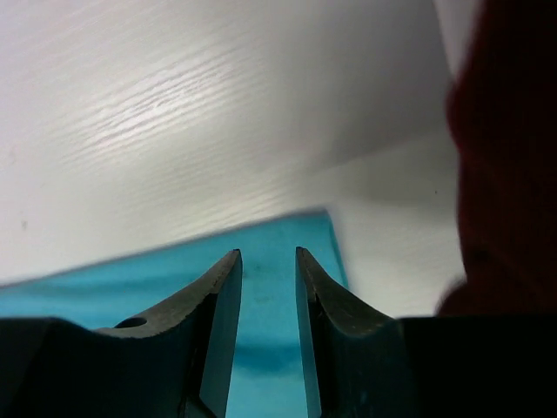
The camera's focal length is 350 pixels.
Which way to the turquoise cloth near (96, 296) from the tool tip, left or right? Looks like left.
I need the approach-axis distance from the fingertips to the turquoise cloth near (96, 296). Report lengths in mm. 22 millimetres more.
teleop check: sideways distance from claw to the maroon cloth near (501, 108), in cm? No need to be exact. That's 10 centimetres right.
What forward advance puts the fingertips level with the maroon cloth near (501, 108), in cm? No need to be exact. Looks like 5 centimetres.
